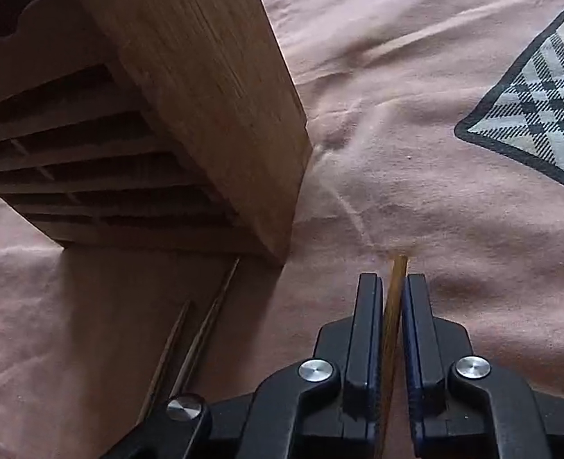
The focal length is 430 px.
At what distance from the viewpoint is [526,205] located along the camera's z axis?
0.12 metres

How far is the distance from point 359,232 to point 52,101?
108 millimetres

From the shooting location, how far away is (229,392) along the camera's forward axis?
137 millimetres

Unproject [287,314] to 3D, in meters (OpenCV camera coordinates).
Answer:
(0.001, 0.029, 0.143)

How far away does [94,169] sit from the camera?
129 millimetres

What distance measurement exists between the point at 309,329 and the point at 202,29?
3.77 inches

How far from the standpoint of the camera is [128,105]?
0.09 meters

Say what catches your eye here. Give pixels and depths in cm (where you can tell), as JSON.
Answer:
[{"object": "pale chopstick", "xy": [392, 311]}, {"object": "holder", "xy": [168, 32], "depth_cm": 9.2}]

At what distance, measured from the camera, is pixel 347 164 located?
6.50 inches

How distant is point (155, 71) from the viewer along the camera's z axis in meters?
0.09

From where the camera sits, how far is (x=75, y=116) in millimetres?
104

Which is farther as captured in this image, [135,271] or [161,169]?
[135,271]

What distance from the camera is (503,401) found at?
0.198ft

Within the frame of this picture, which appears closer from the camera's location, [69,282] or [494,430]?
[494,430]

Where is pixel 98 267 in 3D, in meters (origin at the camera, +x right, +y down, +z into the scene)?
(-0.089, 0.020, 0.192)

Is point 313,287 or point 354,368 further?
point 313,287

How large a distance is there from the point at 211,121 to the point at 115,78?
0.03 m

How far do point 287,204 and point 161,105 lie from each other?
7.3cm
